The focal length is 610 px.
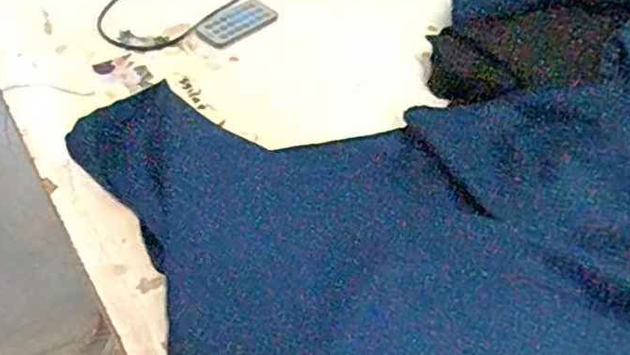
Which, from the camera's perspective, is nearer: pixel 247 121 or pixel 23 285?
pixel 247 121

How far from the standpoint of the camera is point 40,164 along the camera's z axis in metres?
0.472

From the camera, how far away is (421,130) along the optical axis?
20.33 inches

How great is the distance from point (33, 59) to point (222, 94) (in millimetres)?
180

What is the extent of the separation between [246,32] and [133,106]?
0.160 metres

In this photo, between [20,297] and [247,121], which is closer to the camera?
[247,121]

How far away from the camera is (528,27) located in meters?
0.564

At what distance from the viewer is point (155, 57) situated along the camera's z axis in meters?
0.574

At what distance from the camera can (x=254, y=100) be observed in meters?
0.565

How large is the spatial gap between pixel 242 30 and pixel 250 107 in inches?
3.85

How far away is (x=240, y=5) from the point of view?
628 millimetres

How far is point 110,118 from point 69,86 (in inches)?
2.82

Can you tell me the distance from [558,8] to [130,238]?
1.380 feet

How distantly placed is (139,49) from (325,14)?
0.666ft

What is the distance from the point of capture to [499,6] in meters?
0.589

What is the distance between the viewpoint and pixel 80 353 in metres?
1.082

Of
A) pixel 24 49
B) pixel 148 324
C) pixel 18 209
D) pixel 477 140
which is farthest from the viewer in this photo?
pixel 18 209

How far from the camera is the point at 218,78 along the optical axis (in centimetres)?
56.5

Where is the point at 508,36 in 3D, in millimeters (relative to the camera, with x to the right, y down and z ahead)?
(174, -128, 566)

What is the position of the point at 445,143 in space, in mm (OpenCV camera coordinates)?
(105, -27, 502)

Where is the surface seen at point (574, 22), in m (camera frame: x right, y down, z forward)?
(0.224, -0.135, 0.548)

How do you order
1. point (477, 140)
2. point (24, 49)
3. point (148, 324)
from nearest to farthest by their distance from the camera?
1. point (148, 324)
2. point (477, 140)
3. point (24, 49)
